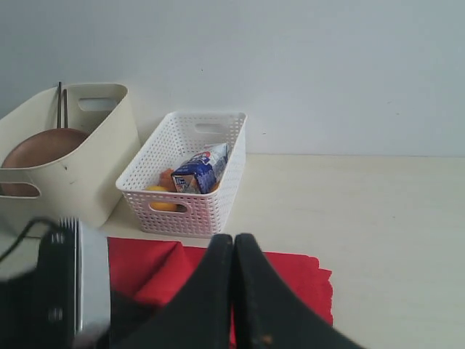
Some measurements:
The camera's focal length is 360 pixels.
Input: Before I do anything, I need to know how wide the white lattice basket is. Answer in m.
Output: 0.183
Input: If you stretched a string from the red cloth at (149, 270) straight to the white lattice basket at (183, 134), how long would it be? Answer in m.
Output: 0.273
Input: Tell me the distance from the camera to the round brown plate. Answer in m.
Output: 0.572
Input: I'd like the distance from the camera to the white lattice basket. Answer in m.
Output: 0.652
